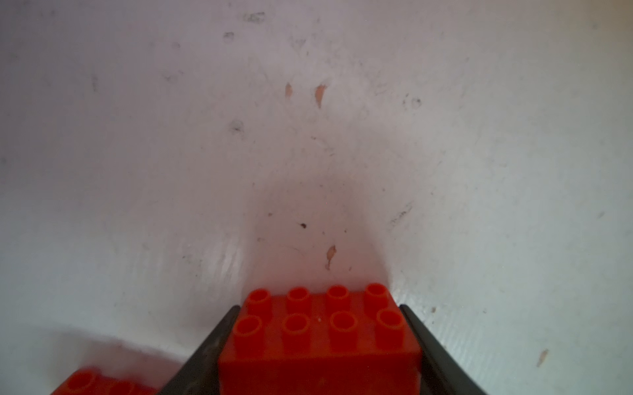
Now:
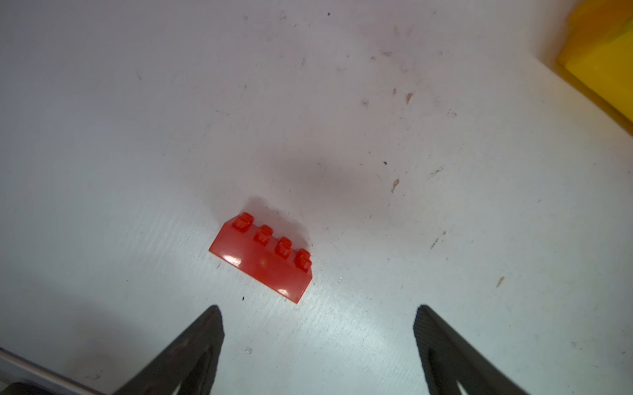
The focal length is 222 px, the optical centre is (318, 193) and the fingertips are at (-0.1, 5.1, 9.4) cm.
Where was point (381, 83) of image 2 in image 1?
[261, 82]
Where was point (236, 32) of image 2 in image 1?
out of view
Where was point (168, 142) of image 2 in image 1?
out of view
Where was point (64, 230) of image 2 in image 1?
out of view
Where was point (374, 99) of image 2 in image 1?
[254, 117]
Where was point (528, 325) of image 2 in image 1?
out of view
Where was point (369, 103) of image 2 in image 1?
[246, 127]
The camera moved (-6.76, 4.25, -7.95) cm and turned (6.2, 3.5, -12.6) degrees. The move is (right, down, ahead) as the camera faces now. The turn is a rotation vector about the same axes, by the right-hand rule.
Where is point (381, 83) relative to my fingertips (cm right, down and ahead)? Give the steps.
Same point in image 1: (261, 82)
Lens distortion: small
With the camera's turn undone = (261, 82) rotated by (-6.2, -3.5, 12.6) degrees = (272, 98)
Shift in x = 272 - 381 = -109 px
Pixels from centre = 272 - 318 = -46 px
Depth = (focal length * move right - pixels from centre * move ahead) / shift = (222 * (-6.76) - (-46) * (-7.95)) / (-109) = (-1500.72 - 365.7) / (-109) = -1866.42 / (-109) = 17.1 cm
Right of the camera ~ 4.9 cm
Down from the camera ~ -8.0 cm
Offset = (right, down, depth) - fingertips = (4.9, -8.0, 17.1) - (-0.1, 5.1, 9.4) = (5.0, -13.1, 7.7) cm
If I closed now, would that point be between the fingertips? no
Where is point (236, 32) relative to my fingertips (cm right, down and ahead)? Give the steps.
Same point in image 1: out of view, so can't triangulate
Depth ~ 15.7 cm
Right of the camera ~ -5.8 cm
Down from the camera ~ -10.7 cm
Offset = (right, down, depth) - fingertips = (-5.8, -10.7, 15.7) - (-0.1, 5.1, 9.4) = (-5.7, -15.8, 6.3) cm
If I closed now, would that point be between the fingertips? no
